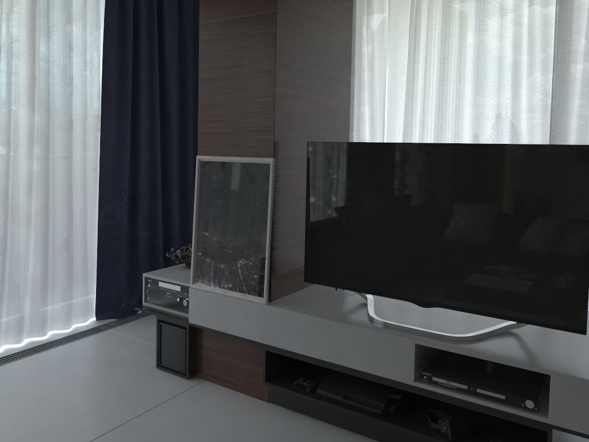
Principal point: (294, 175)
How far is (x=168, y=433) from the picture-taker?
222 centimetres

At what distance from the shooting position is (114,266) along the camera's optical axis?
3.69 m

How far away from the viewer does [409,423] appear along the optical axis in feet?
6.89

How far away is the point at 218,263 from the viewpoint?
261 centimetres

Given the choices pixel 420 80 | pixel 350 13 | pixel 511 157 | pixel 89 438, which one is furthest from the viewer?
pixel 420 80

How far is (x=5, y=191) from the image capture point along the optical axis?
303cm

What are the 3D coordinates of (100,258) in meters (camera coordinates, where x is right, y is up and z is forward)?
(-1.38, -0.59, 3.62)

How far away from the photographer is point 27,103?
3.11 m

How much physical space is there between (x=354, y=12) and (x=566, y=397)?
2.95 metres

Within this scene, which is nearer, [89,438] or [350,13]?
[89,438]

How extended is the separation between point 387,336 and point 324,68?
1.46 m

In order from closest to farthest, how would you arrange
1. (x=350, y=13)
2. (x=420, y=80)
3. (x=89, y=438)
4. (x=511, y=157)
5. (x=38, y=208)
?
1. (x=511, y=157)
2. (x=89, y=438)
3. (x=350, y=13)
4. (x=38, y=208)
5. (x=420, y=80)

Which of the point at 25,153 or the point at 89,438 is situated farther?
the point at 25,153

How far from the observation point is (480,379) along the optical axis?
1952 millimetres

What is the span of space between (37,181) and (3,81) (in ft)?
2.10

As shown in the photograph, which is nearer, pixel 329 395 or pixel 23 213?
pixel 329 395

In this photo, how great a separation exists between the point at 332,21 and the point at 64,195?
206cm

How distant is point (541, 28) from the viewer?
10.4ft

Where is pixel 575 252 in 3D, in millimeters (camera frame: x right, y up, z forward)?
(1045, -285, 1890)

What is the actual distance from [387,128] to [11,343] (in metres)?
2.84

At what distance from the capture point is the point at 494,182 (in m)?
2.04

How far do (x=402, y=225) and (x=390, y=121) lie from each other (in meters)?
1.58

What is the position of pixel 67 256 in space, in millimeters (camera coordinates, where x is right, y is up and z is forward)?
(-1509, -536, 3371)
